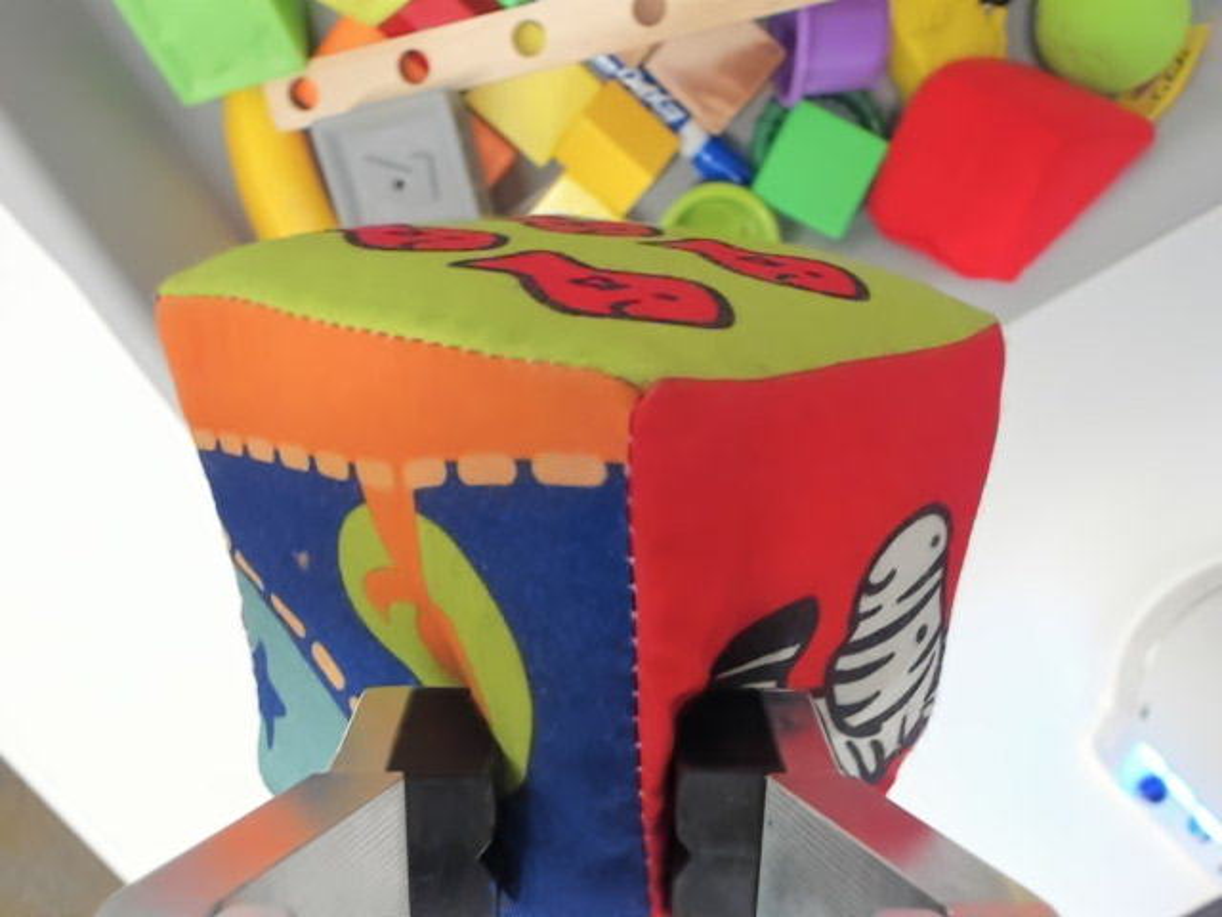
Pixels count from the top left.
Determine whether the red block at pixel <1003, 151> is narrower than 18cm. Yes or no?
Yes

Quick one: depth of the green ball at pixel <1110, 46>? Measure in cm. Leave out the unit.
39.7

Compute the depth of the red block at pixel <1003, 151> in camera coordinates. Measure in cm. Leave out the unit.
38.4

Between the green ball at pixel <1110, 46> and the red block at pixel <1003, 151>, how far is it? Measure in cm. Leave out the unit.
6.9

